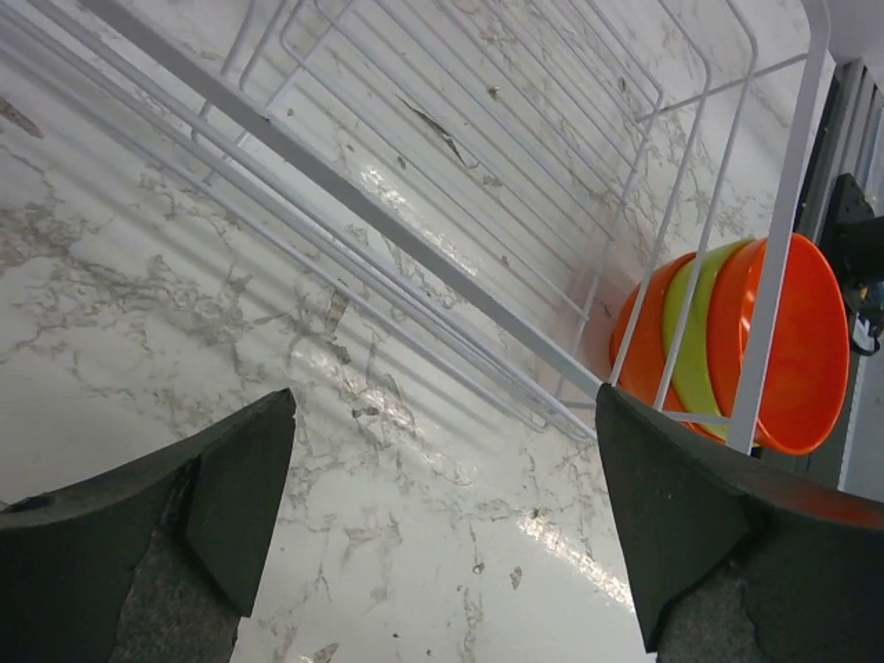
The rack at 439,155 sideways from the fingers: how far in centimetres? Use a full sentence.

The sideways correction needed to align the end effector with the rack at 439,155 is 0.3 cm left.

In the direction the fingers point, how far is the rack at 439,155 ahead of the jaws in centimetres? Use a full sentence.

In the pointing direction, the distance still to close between the jaws and the rack at 439,155 is 18.0 cm.

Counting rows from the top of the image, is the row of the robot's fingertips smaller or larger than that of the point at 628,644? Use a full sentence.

The row number is smaller for the robot's fingertips.

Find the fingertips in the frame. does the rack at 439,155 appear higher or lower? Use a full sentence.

The rack at 439,155 is higher in the frame.

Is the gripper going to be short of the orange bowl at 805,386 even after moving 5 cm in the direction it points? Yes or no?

yes

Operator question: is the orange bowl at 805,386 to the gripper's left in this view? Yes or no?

no

